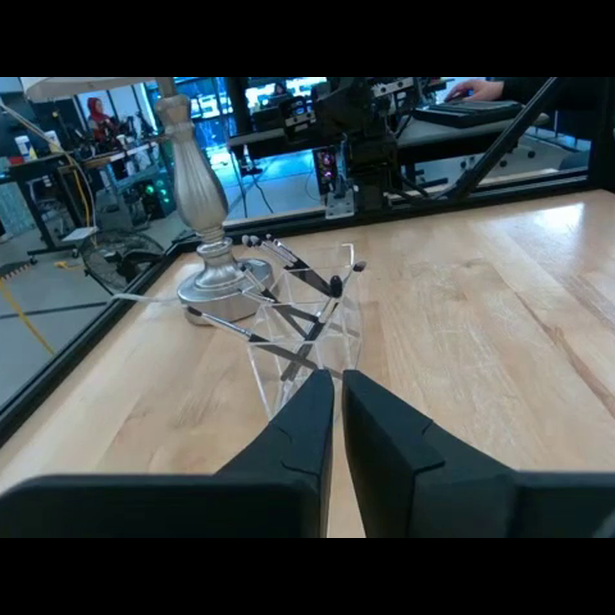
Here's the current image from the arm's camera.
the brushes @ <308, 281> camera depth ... 15 in
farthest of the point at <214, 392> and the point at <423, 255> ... the point at <423, 255>
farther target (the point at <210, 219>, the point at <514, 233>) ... the point at <514, 233>
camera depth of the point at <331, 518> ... 10 in
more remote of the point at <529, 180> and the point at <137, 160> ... the point at <137, 160>
